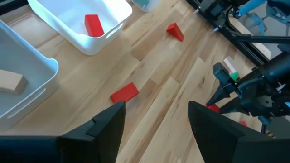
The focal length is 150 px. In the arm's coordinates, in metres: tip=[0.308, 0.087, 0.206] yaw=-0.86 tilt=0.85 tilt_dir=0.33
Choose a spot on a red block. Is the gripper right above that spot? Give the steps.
Red block: pixel (124, 92)
Where the gripper would land: (109, 134)
Offset right in the image ~ 0.024 m
Offset up in the image ~ 0.089 m
Image right, in the arm's axes = (cos(yaw), sin(yaw)) = (cos(-0.86), sin(-0.86)) = (0.652, -0.758)
Image up, in the arm's axes = (-sin(yaw), cos(yaw)) = (0.758, 0.652)
Move = offset right * image right + offset up * image up = 0.024 * (0.652, -0.758) + 0.089 * (0.758, 0.652) = (0.083, 0.040) m
Goal = tip + move = (0.308, 0.087) + (0.083, 0.040) = (0.391, 0.127) m
Distance to move = sqrt(0.083**2 + 0.040**2) = 0.092 m
Lined up (within 0.02 m)? 0.092 >= 0.02, so no
